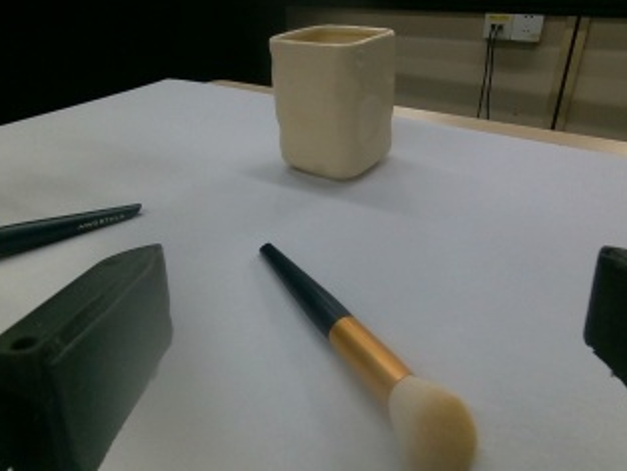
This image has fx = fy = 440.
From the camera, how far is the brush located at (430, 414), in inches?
5.9
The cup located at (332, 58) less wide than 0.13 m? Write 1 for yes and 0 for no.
1
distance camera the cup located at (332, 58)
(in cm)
30.4
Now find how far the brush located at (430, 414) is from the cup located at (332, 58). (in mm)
243
